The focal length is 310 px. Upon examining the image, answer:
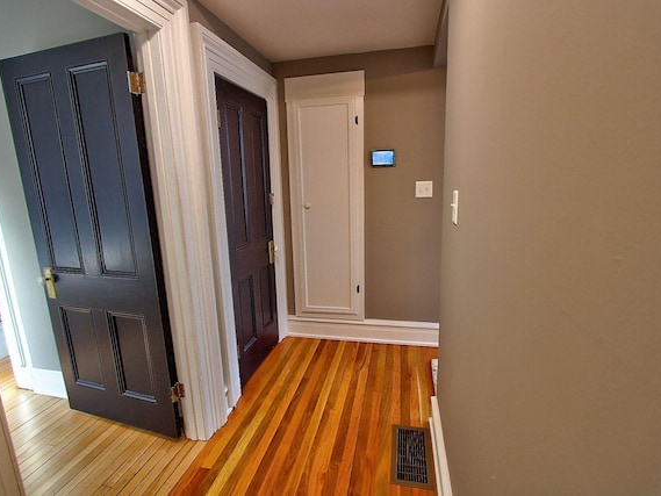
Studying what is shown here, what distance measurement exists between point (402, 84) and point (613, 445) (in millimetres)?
2654

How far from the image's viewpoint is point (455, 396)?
4.12 feet

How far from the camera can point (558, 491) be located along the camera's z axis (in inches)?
18.4

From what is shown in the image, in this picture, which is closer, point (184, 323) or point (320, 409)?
point (184, 323)

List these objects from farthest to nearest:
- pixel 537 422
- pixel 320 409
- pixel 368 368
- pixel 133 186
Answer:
pixel 368 368 > pixel 320 409 > pixel 133 186 > pixel 537 422

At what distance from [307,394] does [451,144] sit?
180 cm

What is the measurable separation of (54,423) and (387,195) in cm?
283

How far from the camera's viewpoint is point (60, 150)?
5.42 ft

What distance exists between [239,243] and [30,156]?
4.12ft

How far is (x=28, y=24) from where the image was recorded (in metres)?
1.69

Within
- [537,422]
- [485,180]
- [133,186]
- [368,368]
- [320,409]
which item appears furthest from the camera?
[368,368]

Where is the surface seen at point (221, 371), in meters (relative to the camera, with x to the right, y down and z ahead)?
(-0.65, 0.73, 1.85)

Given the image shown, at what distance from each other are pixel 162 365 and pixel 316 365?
120cm

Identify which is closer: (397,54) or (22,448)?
(22,448)

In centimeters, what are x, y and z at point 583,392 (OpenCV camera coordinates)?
(32, 18, 41)

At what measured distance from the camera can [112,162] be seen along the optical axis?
157 centimetres

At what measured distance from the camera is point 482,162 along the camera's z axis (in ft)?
2.99

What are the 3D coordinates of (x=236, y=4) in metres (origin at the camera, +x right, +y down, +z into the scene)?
(-0.53, -1.36, 1.73)

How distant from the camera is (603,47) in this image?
14.4 inches

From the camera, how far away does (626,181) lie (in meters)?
0.33

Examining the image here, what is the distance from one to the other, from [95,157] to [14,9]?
1.01m

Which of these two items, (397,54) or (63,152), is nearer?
(63,152)

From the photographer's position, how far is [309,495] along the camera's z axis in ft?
4.77
